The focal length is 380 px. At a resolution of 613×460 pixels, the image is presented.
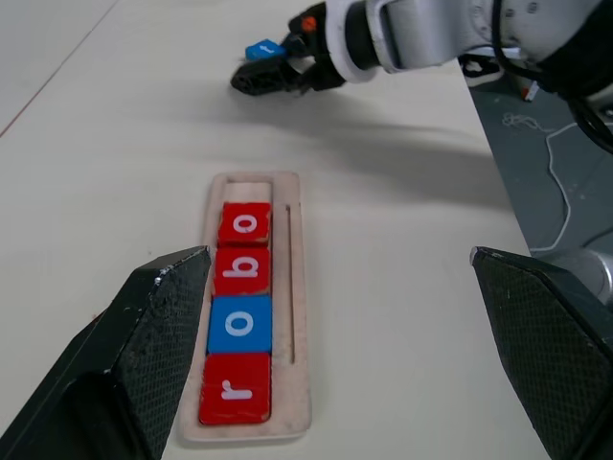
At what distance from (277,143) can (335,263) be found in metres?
0.109

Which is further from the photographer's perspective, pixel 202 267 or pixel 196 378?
pixel 196 378

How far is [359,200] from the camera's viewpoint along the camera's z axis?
25.6 centimetres

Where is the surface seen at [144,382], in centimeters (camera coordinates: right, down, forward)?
(-2.8, 2.6, 6.4)

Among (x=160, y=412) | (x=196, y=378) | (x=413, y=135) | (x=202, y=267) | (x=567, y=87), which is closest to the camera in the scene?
(x=160, y=412)

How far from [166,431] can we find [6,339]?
0.161 metres

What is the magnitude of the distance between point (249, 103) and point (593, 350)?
0.950 feet

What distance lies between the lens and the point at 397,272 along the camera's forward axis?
223 millimetres

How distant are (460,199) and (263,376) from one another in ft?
0.581

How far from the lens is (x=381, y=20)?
0.832 ft

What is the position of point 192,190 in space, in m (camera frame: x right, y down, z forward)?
(-0.075, -0.027, 0.246)

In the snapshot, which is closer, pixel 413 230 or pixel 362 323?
pixel 362 323

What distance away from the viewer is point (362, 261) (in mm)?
227

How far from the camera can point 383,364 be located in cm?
18.9

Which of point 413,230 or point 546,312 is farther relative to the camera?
point 413,230

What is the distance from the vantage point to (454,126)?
0.313 metres

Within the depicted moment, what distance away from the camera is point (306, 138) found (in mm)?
290

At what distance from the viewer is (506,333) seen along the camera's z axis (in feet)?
0.280

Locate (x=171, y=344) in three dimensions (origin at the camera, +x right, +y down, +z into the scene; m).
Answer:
(-0.027, 0.023, 0.075)

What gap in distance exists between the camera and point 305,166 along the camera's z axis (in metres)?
0.272

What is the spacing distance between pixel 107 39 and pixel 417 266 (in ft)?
1.134

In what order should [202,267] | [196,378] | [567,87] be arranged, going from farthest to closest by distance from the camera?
[567,87] → [196,378] → [202,267]
